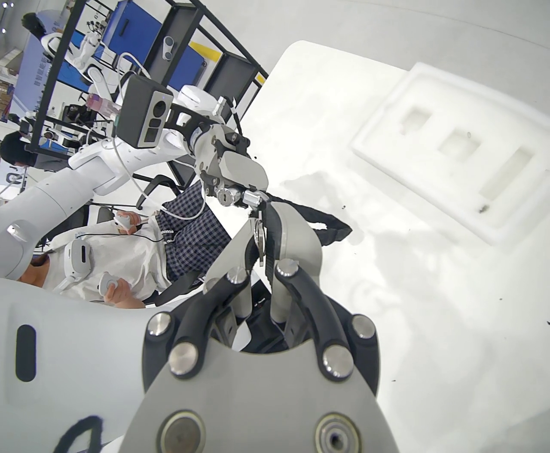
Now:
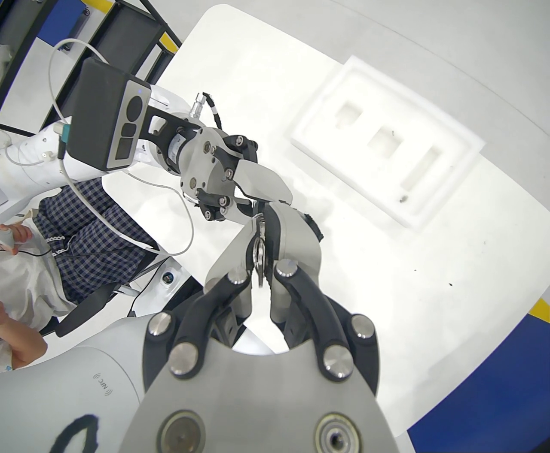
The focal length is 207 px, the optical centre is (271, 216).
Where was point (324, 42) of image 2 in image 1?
[410, 55]
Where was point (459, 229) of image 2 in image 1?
out of view
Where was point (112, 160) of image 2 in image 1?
moved
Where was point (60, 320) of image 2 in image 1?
[159, 294]
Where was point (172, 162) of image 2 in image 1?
moved
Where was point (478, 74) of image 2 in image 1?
out of view
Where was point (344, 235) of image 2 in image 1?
[408, 248]
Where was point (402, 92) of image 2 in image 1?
[479, 91]
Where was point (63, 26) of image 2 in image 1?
[187, 76]
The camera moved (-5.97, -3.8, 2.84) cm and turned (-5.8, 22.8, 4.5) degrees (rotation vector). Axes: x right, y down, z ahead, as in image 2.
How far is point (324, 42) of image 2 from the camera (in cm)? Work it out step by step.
Same point in image 1: (410, 55)
Lens distortion: too large to triangulate
Depth by eye ≈ 105.9 cm
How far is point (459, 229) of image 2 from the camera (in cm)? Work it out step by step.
Same point in image 1: out of view, so can't triangulate
Depth by eye ≈ 39.5 cm
